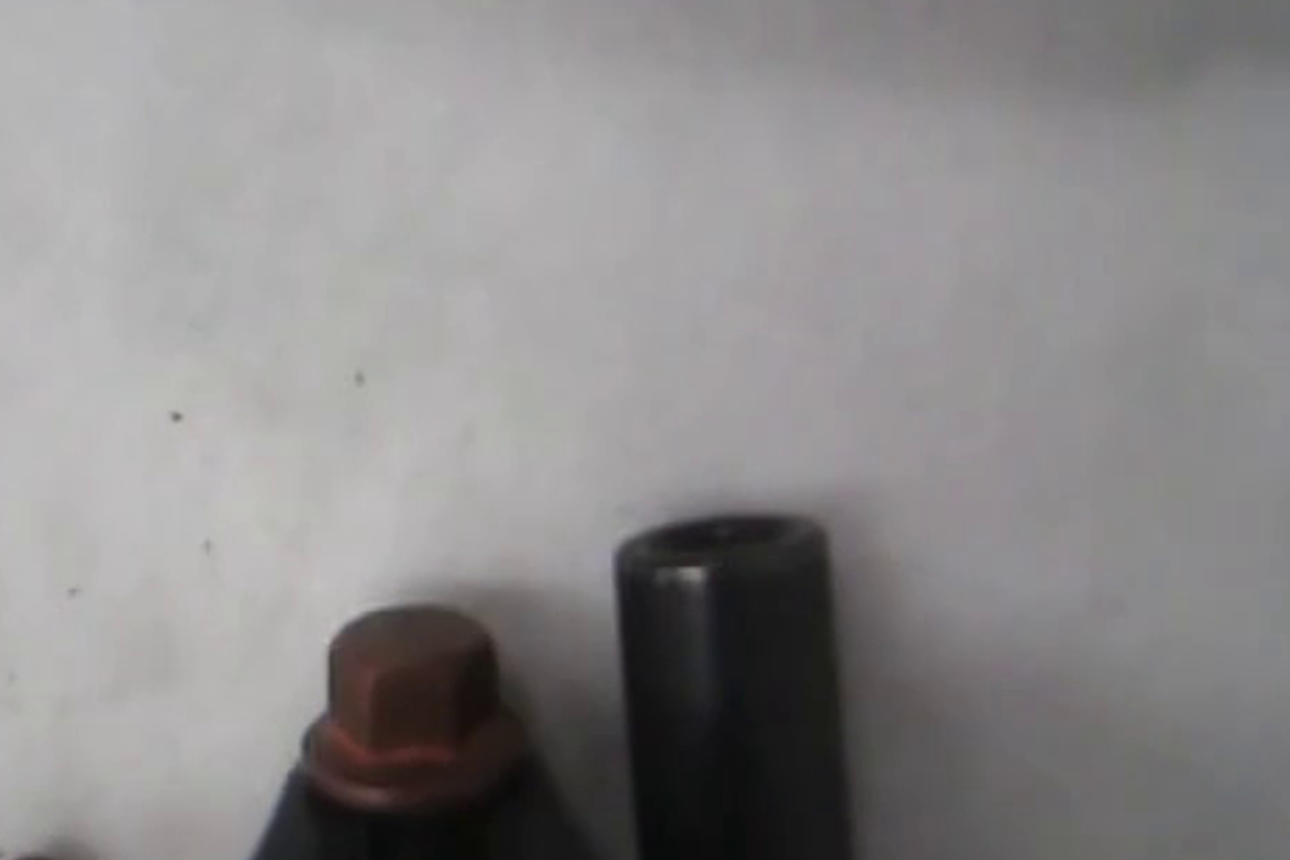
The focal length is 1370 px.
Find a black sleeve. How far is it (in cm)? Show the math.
Pixel: (735, 749)
Endpoints: (638, 825), (850, 806)
Size in pixels = √((850 − 638)² + (825 − 806)²) = 213 px
Actual size ≈ 1.6 cm
Distance = focal length × actual size ÷ size in pixels = 1370 × 1.6 ÷ 213 = 10.3 cm
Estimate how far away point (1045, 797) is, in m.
0.110
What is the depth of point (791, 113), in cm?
11.0
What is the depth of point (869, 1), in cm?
10.9
